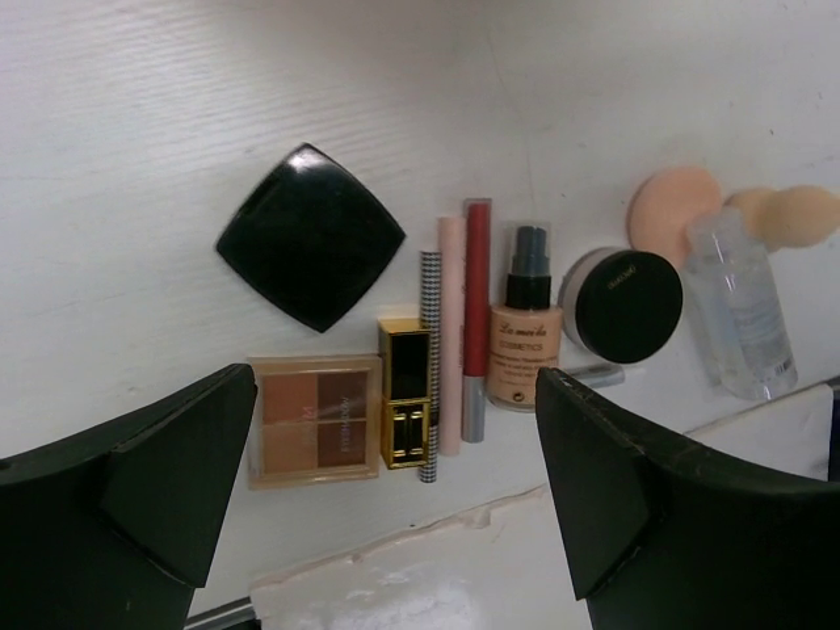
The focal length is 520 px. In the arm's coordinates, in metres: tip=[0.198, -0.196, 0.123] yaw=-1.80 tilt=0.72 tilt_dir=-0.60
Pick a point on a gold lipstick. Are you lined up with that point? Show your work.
Gold lipstick: at (406, 394)
Going straight down, the gripper lands at: (336, 312)
Gap right in the picture ≈ 0.033 m
Gap up in the picture ≈ -0.044 m
Picture right, in the arm's axes = (cos(yaw), sin(yaw)) = (cos(-1.80), sin(-1.80)) = (-0.227, -0.974)
Picture up, in the arm's axes = (-sin(yaw), cos(yaw)) = (0.974, -0.227)
Move = gap right * picture right + gap up * picture up = 0.033 * (-0.227, -0.974) + (-0.044) * (0.974, -0.227) = (-0.050, -0.022) m
Target = tip + move = (0.198, -0.196) + (-0.050, -0.022) = (0.148, -0.218) m
Length of the move = sqrt((-0.050)^2 + (-0.022)^2) = 0.055 m
Lined up (within 0.02 m)? 0.055 >= 0.02, so no
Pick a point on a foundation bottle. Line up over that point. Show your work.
Foundation bottle: at (525, 335)
Going straight down, the gripper lands at: (336, 312)
Gap right in the picture ≈ 0.090 m
Gap up in the picture ≈ -0.014 m
Picture right, in the arm's axes = (cos(yaw), sin(yaw)) = (cos(-1.80), sin(-1.80)) = (-0.227, -0.974)
Picture up, in the arm's axes = (-sin(yaw), cos(yaw)) = (0.974, -0.227)
Move = gap right * picture right + gap up * picture up = 0.090 * (-0.227, -0.974) + (-0.014) * (0.974, -0.227) = (-0.034, -0.084) m
Target = tip + move = (0.198, -0.196) + (-0.034, -0.084) = (0.164, -0.280) m
Length of the move = sqrt((-0.034)^2 + (-0.084)^2) = 0.091 m
Lined up to begin with (within 0.02 m)? 0.091 >= 0.02, so no
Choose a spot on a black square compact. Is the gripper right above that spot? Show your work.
Black square compact: at (310, 235)
Going straight down, the gripper lands at: (336, 312)
Gap right in the picture ≈ -0.011 m
Gap up in the picture ≈ 0.035 m
Picture right, in the arm's axes = (cos(yaw), sin(yaw)) = (cos(-1.80), sin(-1.80)) = (-0.227, -0.974)
Picture up, in the arm's axes = (-sin(yaw), cos(yaw)) = (0.974, -0.227)
Move = gap right * picture right + gap up * picture up = -0.011 * (-0.227, -0.974) + 0.035 * (0.974, -0.227) = (0.037, 0.003) m
Target = tip + move = (0.198, -0.196) + (0.037, 0.003) = (0.235, -0.193) m
Length of the move = sqrt(0.037^2 + 0.003^2) = 0.037 m
Lined up (within 0.02 m)? 0.037 >= 0.02, so no
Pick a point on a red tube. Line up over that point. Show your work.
Red tube: at (475, 315)
Going straight down, the gripper lands at: (336, 312)
Gap right in the picture ≈ 0.073 m
Gap up in the picture ≈ -0.008 m
Picture right, in the arm's axes = (cos(yaw), sin(yaw)) = (cos(-1.80), sin(-1.80)) = (-0.227, -0.974)
Picture up, in the arm's axes = (-sin(yaw), cos(yaw)) = (0.974, -0.227)
Move = gap right * picture right + gap up * picture up = 0.073 * (-0.227, -0.974) + (-0.008) * (0.974, -0.227) = (-0.024, -0.069) m
Target = tip + move = (0.198, -0.196) + (-0.024, -0.069) = (0.174, -0.265) m
Length of the move = sqrt((-0.024)^2 + (-0.069)^2) = 0.073 m
Lined up to begin with (within 0.02 m)? 0.073 >= 0.02, so no
